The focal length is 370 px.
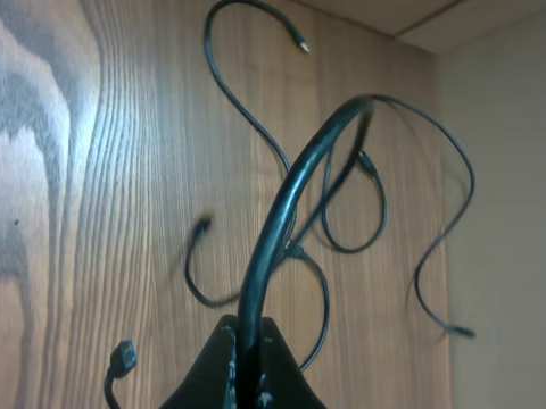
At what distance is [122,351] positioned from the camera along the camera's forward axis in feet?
1.129

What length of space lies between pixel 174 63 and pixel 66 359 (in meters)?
0.314

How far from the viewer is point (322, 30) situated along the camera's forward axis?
1.718 ft

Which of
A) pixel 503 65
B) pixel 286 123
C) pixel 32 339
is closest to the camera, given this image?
pixel 32 339

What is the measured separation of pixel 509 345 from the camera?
0.567 meters

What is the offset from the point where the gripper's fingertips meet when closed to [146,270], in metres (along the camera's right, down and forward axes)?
(-0.121, 0.033, 0.268)

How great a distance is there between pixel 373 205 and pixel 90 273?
0.393m

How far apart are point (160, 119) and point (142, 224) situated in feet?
0.367

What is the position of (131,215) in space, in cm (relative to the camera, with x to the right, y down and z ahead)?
(-14.1, 1.1, 35.9)

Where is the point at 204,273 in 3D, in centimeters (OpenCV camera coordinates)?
(-7.5, 7.5, 39.7)

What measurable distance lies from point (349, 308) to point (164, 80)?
0.374 meters

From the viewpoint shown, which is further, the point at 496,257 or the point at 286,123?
the point at 496,257

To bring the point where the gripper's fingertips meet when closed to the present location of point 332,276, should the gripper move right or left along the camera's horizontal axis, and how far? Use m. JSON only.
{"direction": "right", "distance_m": 0.086}

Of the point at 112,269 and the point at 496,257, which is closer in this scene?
the point at 112,269

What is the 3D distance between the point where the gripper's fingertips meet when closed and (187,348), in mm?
319

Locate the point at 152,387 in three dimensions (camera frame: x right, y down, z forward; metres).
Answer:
(-0.120, 0.183, 0.357)

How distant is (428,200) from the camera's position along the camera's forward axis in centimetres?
63.0

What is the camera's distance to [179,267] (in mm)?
382

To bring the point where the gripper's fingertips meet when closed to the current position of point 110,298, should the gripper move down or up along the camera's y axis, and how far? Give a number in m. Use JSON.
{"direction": "down", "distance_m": 0.056}

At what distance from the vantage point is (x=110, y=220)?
13.69 inches

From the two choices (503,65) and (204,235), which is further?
(503,65)

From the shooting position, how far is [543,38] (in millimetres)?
543

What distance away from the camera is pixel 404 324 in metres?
0.572

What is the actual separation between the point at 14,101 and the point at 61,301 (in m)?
0.183

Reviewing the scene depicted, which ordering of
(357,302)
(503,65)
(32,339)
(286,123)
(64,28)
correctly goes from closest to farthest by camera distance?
(32,339) < (64,28) < (286,123) < (357,302) < (503,65)

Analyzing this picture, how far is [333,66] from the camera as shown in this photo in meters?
0.530

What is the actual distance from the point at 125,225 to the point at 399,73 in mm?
498
